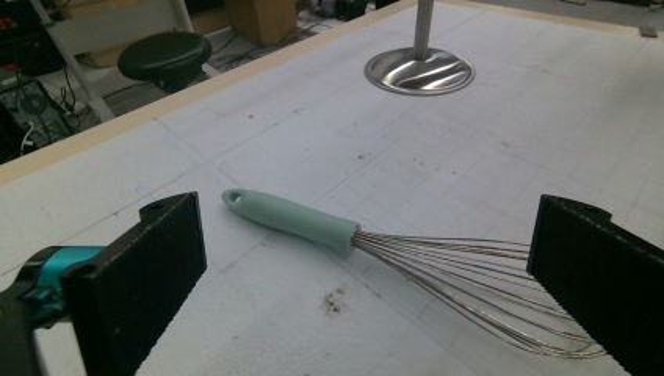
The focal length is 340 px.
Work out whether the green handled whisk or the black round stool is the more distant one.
black round stool
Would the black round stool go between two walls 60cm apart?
Yep.
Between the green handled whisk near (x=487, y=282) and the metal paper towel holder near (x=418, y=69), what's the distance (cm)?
32.2
